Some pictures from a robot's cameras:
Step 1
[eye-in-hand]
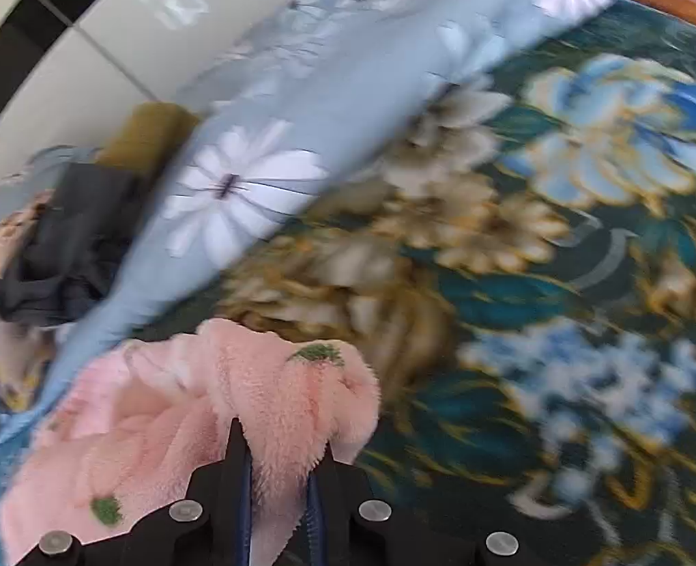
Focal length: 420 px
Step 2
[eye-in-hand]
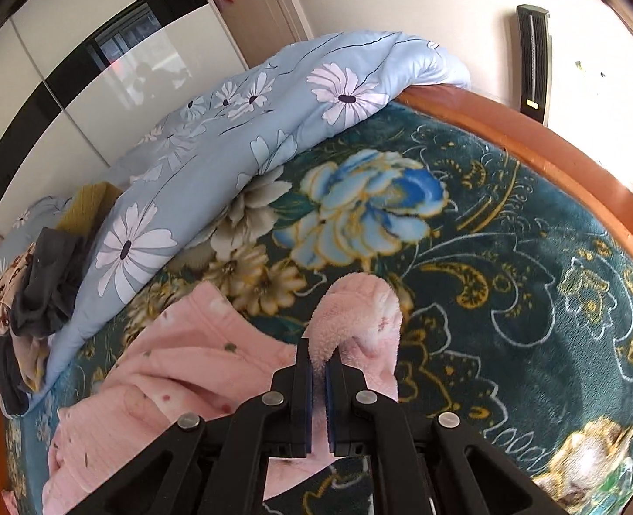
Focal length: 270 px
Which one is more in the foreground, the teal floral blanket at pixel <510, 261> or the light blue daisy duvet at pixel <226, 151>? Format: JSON {"value": "teal floral blanket"}
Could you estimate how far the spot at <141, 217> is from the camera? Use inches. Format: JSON {"value_in": 15.6}
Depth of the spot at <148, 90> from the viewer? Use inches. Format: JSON {"value_in": 44.0}
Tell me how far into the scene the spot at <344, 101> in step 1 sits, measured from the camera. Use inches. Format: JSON {"value_in": 14.9}
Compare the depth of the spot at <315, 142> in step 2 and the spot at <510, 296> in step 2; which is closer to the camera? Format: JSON {"value": "spot at <510, 296> in step 2"}
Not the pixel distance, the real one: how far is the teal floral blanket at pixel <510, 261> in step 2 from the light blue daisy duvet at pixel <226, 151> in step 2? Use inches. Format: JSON {"value_in": 15.2}
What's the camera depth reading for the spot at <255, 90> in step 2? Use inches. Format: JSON {"value_in": 20.2}
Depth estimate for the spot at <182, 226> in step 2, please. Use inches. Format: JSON {"value_in": 14.3}
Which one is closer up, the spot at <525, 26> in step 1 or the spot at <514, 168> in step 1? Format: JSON {"value": "spot at <514, 168> in step 1"}
